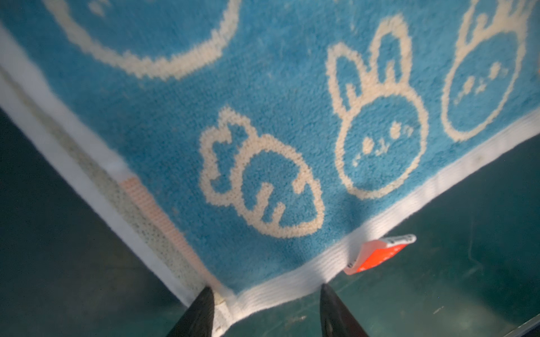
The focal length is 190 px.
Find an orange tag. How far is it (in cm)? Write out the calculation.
Pixel: (377, 254)
Opposite edges: (343, 270), (404, 235)
Span in the image = √((404 − 343)² + (270 − 235)²) = 70 px
Actual span ≈ 3.9 cm
Depth = focal length × actual span ÷ span in the image = 190 × 3.9 ÷ 70 = 10.6 cm
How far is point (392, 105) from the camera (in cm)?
8.5
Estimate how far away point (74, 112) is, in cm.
6.2
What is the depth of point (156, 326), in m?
0.10
